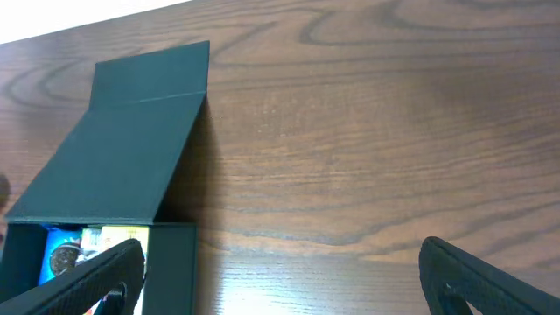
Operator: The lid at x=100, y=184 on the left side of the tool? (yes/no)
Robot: yes
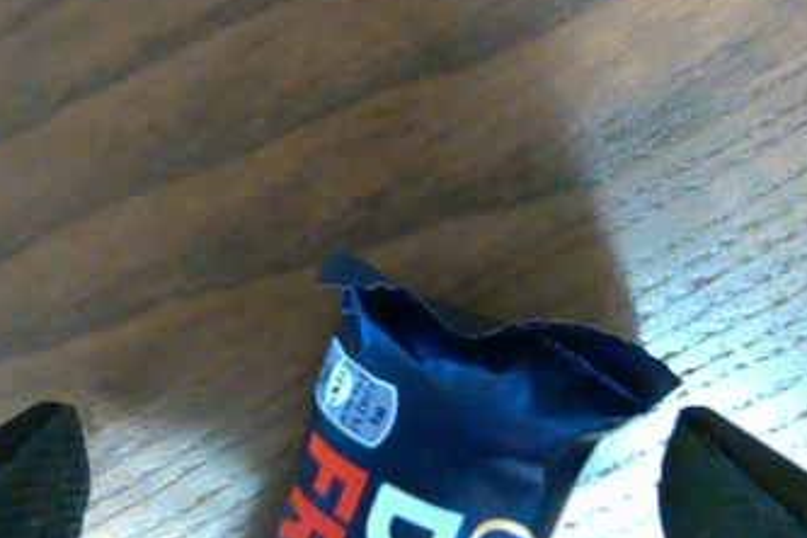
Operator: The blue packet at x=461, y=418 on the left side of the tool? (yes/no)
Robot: no
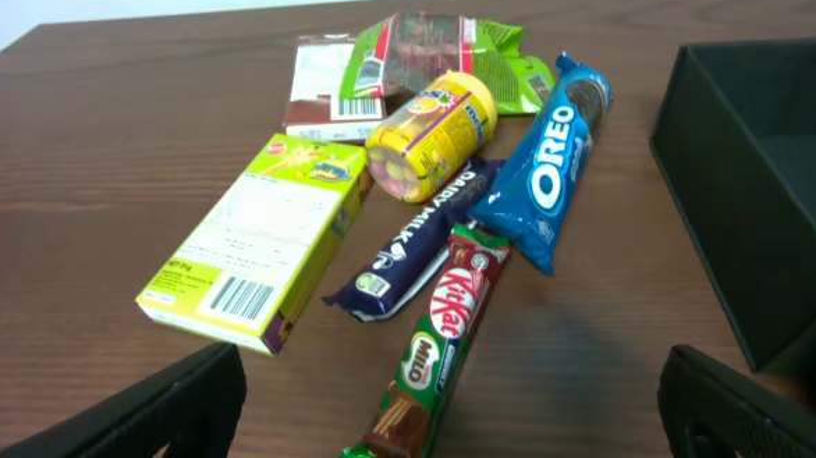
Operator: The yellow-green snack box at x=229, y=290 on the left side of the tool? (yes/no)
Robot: yes
